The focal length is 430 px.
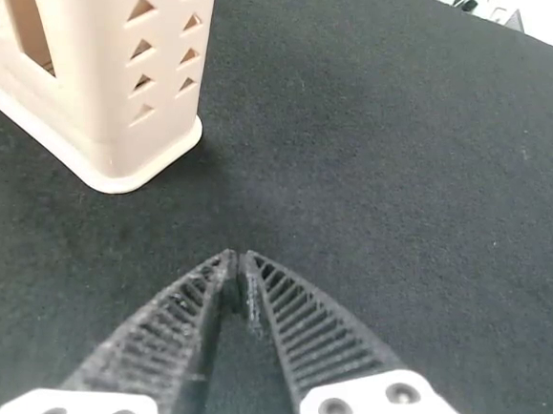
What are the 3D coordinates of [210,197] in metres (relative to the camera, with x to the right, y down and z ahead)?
(-0.031, -0.004, 0.204)

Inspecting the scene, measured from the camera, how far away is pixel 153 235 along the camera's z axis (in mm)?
188

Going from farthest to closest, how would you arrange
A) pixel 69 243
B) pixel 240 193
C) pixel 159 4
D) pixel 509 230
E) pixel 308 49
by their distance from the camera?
pixel 308 49 → pixel 509 230 → pixel 240 193 → pixel 69 243 → pixel 159 4

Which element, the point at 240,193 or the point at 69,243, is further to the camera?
the point at 240,193

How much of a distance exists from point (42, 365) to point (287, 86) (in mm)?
184

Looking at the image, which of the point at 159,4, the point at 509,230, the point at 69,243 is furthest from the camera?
the point at 509,230

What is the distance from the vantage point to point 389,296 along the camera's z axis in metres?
0.203

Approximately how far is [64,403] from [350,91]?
23.0cm

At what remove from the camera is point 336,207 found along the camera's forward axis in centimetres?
21.9

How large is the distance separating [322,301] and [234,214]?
104 mm

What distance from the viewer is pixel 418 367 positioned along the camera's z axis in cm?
19.0

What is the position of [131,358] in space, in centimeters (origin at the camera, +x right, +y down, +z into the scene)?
(-2.9, 3.0, 8.7)

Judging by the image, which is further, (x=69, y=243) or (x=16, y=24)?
(x=69, y=243)

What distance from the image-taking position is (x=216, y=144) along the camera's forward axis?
8.65 inches

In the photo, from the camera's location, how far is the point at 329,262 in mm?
203

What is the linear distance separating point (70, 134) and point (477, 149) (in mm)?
225

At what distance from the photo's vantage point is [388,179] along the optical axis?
0.775 ft

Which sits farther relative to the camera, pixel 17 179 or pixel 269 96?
pixel 269 96

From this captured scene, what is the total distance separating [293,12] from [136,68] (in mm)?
167

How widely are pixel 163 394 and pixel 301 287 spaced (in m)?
0.043

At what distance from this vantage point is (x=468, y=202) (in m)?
0.242

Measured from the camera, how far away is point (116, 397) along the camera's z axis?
0.077m

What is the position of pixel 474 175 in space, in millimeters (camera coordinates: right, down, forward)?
(114, -18, 253)
